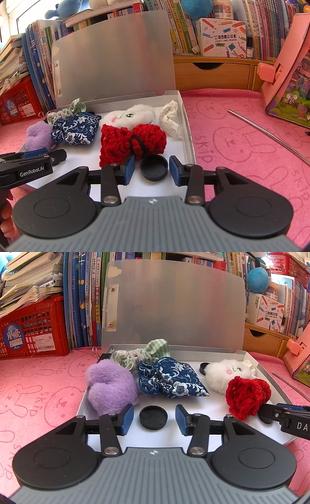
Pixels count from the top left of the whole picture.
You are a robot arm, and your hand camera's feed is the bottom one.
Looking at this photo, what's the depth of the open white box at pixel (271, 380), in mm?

205mm

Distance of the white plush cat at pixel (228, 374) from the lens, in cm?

19.5cm

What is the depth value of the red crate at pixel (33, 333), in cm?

25.1cm

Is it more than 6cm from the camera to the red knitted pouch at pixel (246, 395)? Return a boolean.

true

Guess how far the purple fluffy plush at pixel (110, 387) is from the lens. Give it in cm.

15.5cm

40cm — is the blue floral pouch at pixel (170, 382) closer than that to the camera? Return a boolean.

true

